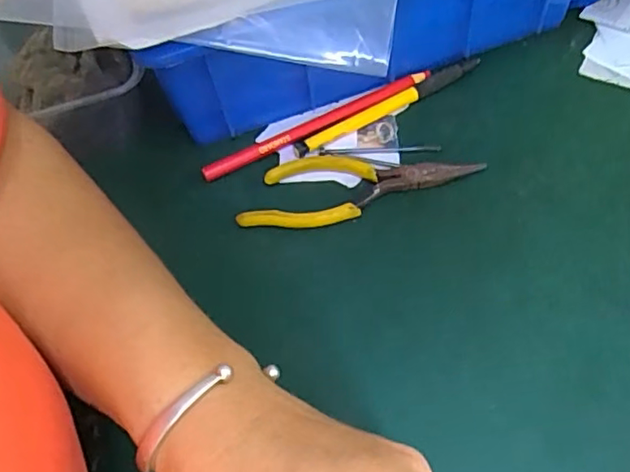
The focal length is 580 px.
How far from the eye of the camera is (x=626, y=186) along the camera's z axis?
12.95 inches

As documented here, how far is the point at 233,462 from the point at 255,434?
11 millimetres

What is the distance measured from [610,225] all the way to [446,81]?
0.459 ft

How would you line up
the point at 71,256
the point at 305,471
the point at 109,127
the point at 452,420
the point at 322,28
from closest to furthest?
the point at 305,471
the point at 71,256
the point at 452,420
the point at 322,28
the point at 109,127

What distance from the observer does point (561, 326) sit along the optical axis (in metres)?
0.289

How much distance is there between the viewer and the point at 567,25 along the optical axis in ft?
1.317

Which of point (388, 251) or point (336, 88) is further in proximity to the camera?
point (336, 88)

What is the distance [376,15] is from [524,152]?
0.410ft

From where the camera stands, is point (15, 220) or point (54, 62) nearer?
point (15, 220)

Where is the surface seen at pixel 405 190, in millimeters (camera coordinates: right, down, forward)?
(54, -27, 341)

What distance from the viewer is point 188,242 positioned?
0.344 meters

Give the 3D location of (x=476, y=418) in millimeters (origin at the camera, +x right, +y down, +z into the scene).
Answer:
(77, 87, 272)

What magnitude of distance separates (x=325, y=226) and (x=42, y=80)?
196mm

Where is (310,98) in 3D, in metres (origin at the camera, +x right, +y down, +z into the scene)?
(-0.003, -0.091, 0.382)

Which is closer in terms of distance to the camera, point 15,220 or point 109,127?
point 15,220

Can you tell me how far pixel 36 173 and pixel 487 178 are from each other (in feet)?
0.779

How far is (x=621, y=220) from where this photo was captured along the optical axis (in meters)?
0.316

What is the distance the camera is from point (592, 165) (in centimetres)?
34.0

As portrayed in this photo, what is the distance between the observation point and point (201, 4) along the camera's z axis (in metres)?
0.301

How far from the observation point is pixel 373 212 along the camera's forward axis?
0.339m

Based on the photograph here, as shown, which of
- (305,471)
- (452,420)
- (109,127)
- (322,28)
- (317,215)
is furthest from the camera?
(109,127)

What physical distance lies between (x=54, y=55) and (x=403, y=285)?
0.263m

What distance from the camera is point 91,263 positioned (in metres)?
0.225
